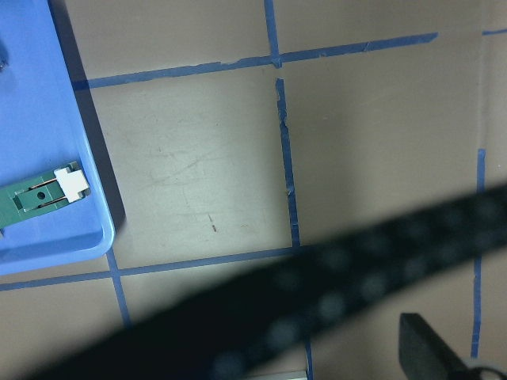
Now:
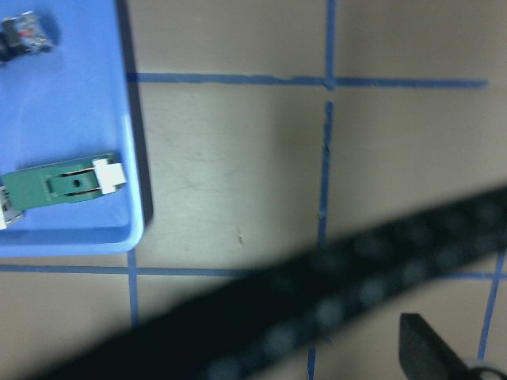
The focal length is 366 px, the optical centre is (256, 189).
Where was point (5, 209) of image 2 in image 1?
out of view
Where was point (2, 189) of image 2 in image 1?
out of view
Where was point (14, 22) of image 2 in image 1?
out of view
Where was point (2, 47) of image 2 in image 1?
out of view
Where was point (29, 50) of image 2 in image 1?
out of view
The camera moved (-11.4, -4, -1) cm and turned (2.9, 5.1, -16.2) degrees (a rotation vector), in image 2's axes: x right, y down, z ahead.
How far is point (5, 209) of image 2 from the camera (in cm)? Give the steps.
In image 1: out of view, so can't triangulate
Estimated depth: about 41.5 cm
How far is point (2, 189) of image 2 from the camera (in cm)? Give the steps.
In image 1: out of view, so can't triangulate
Estimated depth: about 41.0 cm
